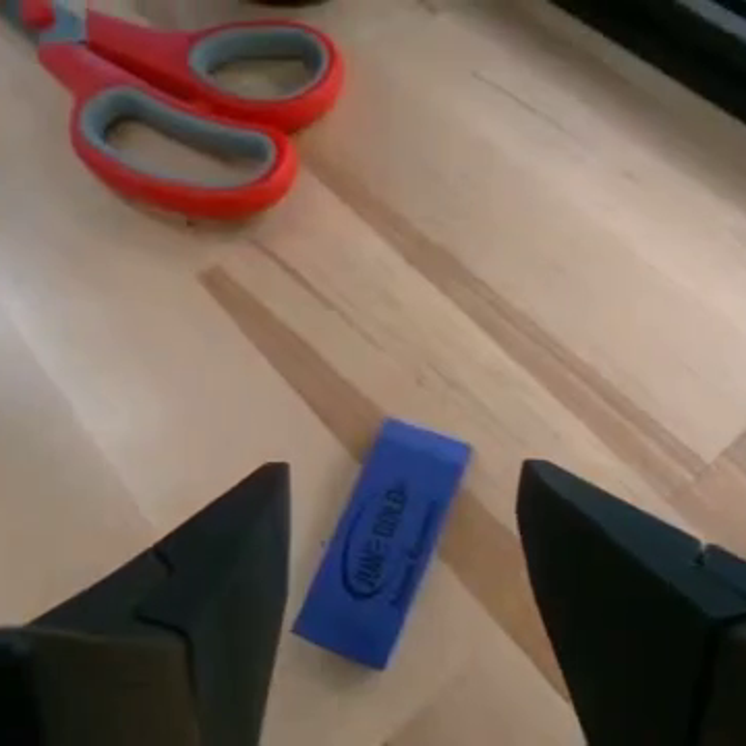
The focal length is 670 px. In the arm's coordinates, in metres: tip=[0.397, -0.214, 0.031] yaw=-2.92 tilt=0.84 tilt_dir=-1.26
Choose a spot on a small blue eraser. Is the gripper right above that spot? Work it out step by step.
Small blue eraser: pixel (386, 543)
Spot straight below the gripper: (417, 535)
Offset right in the image ≈ -0.007 m
Offset up in the image ≈ -0.002 m
Image right, in the arm's axes = (cos(yaw), sin(yaw)) = (cos(-2.92), sin(-2.92)) = (-0.976, -0.220)
Image up, in the arm's axes = (-sin(yaw), cos(yaw)) = (0.220, -0.976)
Move = offset right · image right + offset up · image up = -0.007 · (-0.976, -0.220) + (-0.002) · (0.220, -0.976) = (0.006, 0.003) m
New position = tip + move = (0.397, -0.214) + (0.006, 0.003) = (0.403, -0.211) m
Length of the move = √(0.006² + 0.003²) = 0.007 m
Lined up (within 0.02 m)? 0.007 < 0.02, so yes
